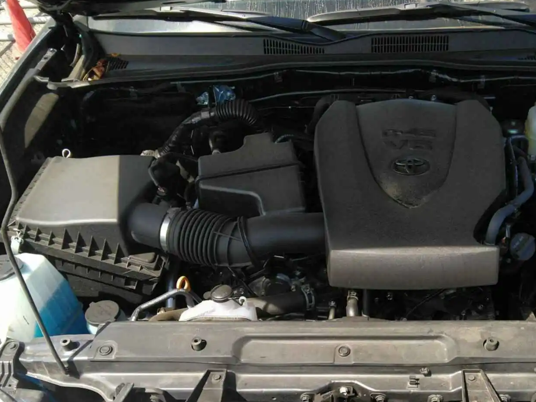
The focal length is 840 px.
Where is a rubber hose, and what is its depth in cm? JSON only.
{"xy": [226, 234], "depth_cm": 144.6}
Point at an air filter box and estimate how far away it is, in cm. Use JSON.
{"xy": [90, 223], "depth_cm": 147.5}
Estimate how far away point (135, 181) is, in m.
1.540
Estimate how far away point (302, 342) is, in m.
1.299
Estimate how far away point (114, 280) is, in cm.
153.4
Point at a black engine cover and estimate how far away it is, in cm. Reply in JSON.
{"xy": [409, 192], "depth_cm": 141.3}
